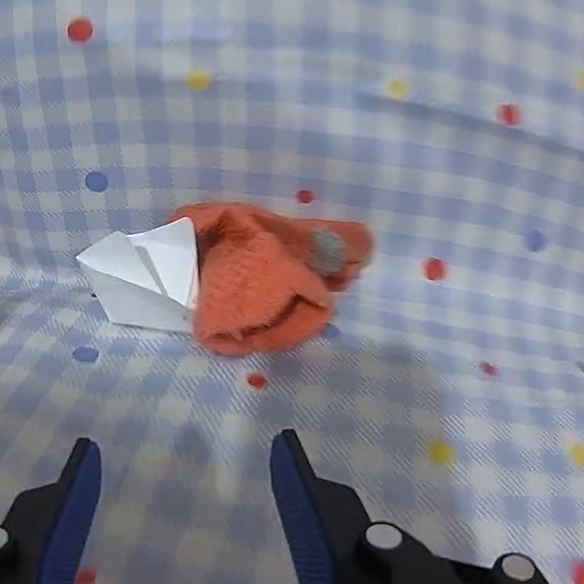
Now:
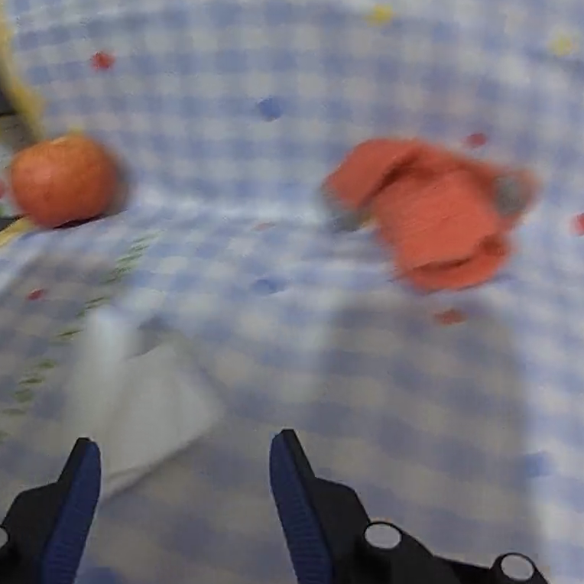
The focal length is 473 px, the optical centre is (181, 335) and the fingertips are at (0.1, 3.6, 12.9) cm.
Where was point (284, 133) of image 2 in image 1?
[111, 203]
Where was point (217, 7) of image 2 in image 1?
[46, 84]
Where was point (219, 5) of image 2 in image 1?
[48, 82]
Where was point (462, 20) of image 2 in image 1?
[282, 75]
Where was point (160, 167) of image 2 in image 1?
[6, 239]
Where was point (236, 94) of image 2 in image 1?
[67, 167]
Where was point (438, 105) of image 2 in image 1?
[262, 164]
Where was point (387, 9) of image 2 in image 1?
[204, 73]
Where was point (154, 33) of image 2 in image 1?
out of view
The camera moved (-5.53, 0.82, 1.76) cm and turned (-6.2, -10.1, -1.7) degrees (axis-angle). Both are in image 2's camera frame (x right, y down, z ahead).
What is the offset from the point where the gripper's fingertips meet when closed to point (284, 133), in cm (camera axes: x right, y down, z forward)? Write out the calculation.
Match in image 1: (111, 203)
Lens distortion: too large to triangulate
Estimated depth ~ 27.7 cm
Right of the camera ~ 6.6 cm
Down from the camera ~ -12.9 cm
From the fingertips = (right, down, depth) - fingertips = (6.6, -12.9, 27.7) - (0.1, 3.6, 12.9) = (6.5, -16.5, 14.8) cm
Would closing now pinch that exact spot? no
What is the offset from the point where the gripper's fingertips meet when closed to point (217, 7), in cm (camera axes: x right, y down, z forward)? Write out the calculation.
Match in image 1: (46, 84)
Lens distortion: too large to triangulate
Estimated depth ~ 22.8 cm
Right of the camera ~ 2.1 cm
Down from the camera ~ -19.3 cm
From the fingertips = (right, down, depth) - fingertips = (2.1, -19.3, 22.8) - (0.1, 3.6, 12.9) = (2.0, -22.9, 9.9) cm
Would closing now pinch that exact spot? no
